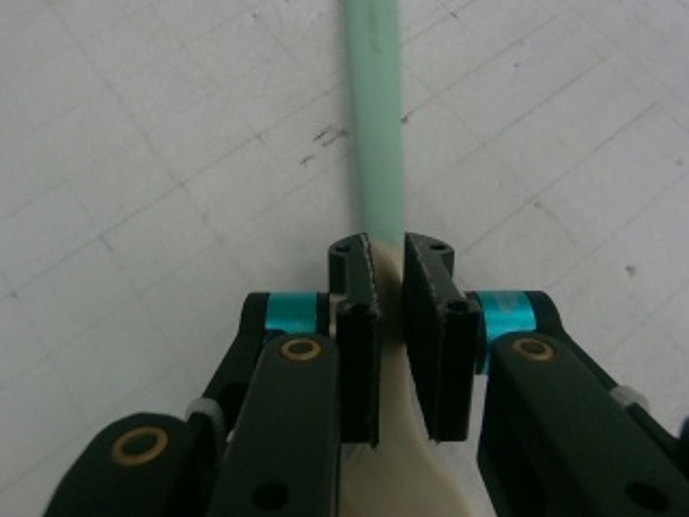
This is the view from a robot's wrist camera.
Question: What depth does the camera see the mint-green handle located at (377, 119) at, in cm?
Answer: 12.9

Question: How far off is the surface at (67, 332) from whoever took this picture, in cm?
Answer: 11.0

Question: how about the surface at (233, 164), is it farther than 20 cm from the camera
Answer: no

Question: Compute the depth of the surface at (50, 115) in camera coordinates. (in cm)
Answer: 12.9

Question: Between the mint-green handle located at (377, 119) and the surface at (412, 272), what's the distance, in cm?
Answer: 5.7

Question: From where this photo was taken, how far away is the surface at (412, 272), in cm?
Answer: 9.0

